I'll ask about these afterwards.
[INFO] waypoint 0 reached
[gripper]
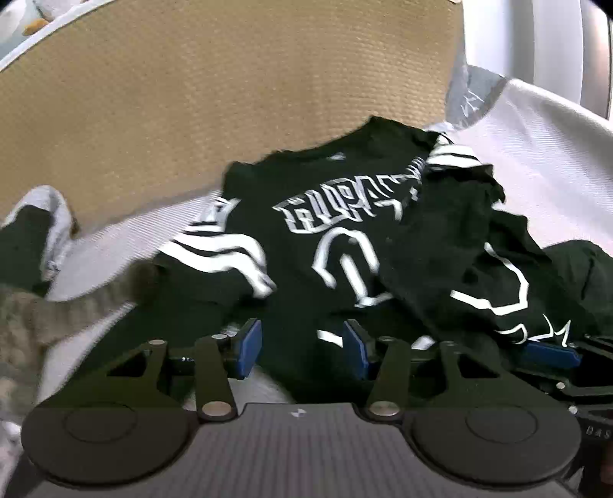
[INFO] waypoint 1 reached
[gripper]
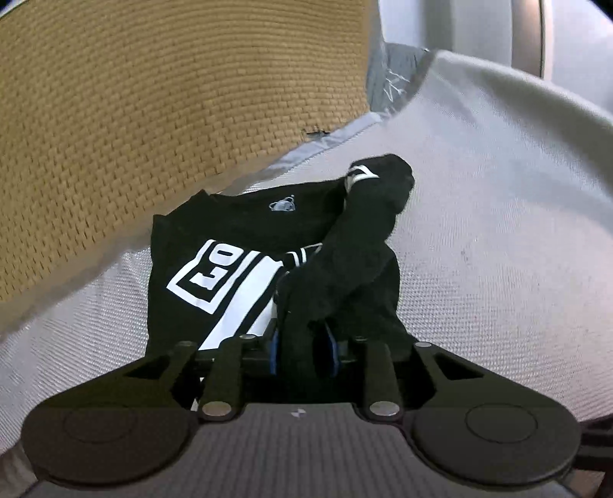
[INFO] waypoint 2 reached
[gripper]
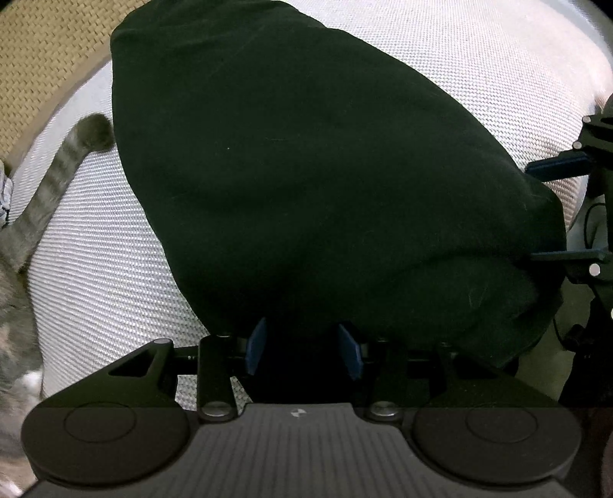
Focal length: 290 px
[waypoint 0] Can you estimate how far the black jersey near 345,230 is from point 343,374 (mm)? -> 160 mm
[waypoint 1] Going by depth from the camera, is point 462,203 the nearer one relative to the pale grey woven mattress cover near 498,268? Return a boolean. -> false
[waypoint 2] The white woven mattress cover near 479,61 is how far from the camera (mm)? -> 173 mm
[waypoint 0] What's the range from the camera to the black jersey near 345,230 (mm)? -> 306 mm
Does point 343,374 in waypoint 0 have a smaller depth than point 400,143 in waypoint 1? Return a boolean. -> true
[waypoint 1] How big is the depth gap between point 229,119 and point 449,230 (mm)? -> 93 mm
